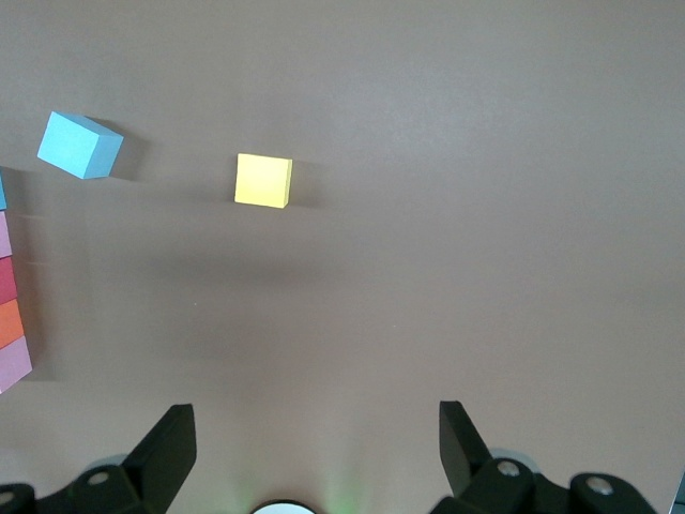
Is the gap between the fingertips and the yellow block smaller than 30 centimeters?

No

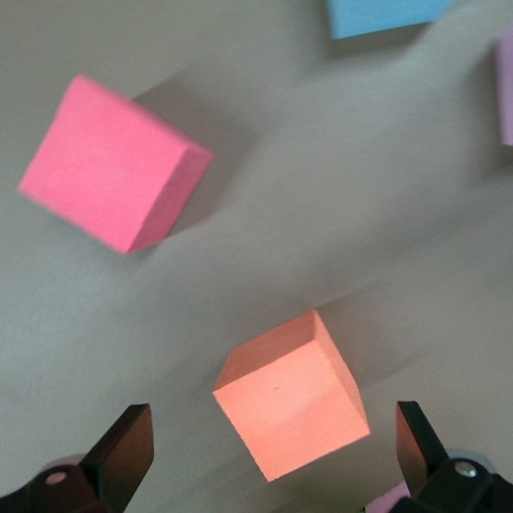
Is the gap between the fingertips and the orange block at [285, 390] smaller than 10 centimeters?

Yes

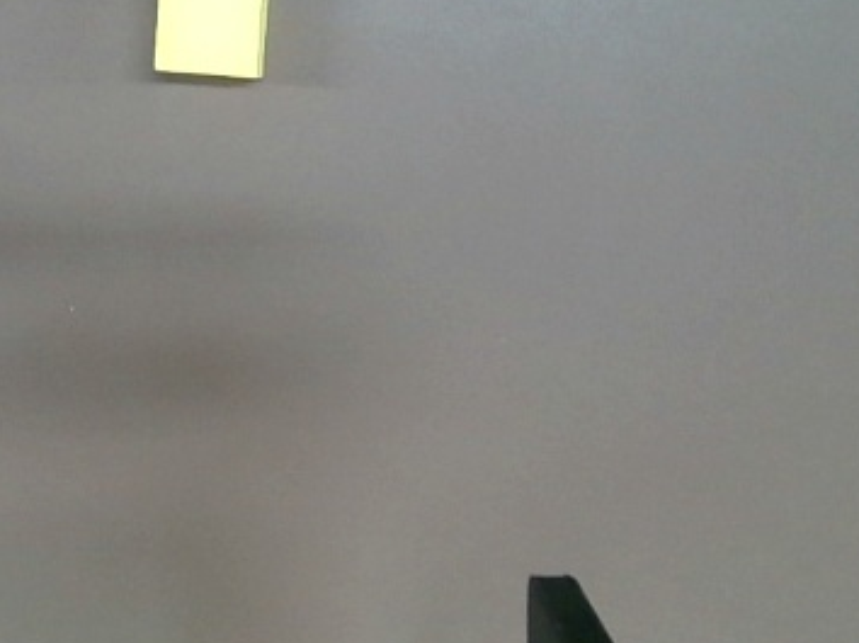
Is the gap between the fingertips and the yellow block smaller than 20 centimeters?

No

